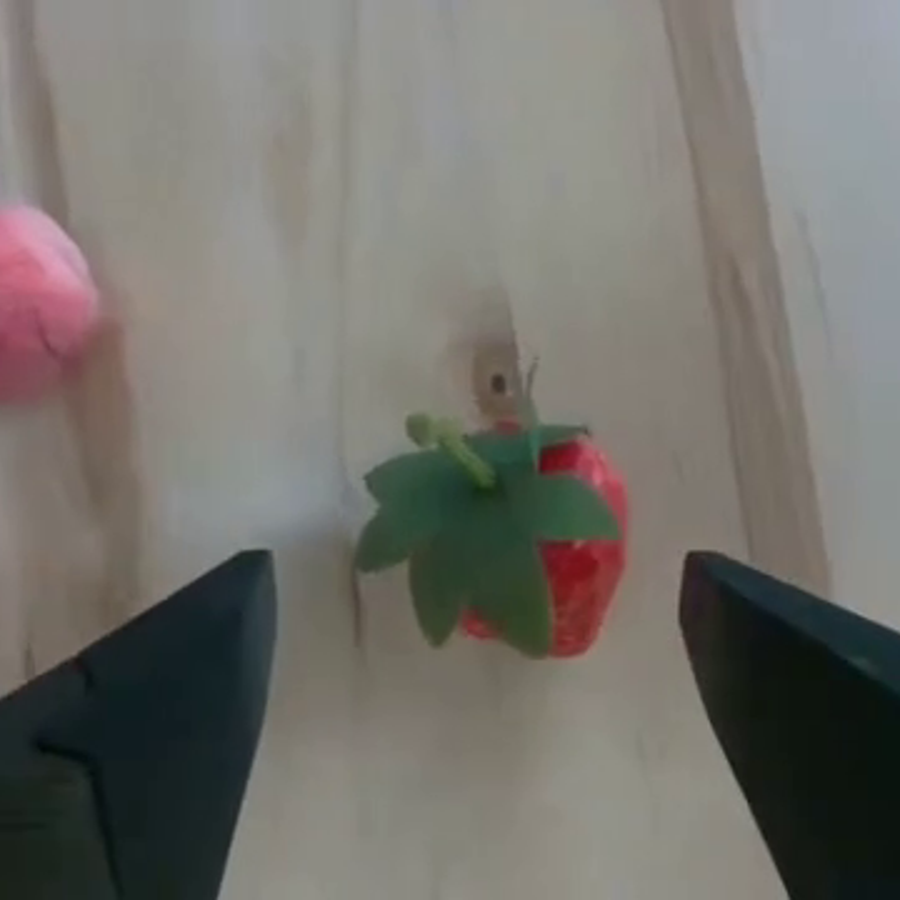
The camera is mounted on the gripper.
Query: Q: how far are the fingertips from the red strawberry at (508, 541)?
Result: 1.2 centimetres
